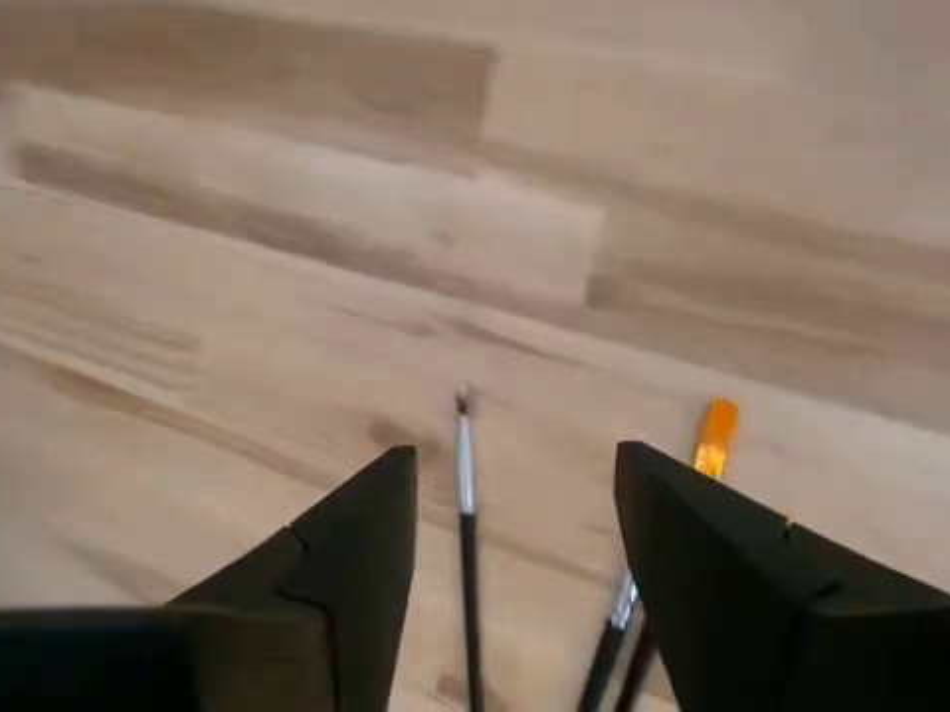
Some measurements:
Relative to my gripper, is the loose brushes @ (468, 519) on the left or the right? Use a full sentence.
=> To bring the tool in line with the loose brushes @ (468, 519), nudge it left.
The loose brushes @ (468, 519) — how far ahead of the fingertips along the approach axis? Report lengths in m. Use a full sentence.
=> The axial distance from the jaws to the loose brushes @ (468, 519) is 0.127 m.
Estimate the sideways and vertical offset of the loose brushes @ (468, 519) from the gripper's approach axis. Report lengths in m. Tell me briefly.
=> You'd move 0.011 m to the left and 0.099 m down.
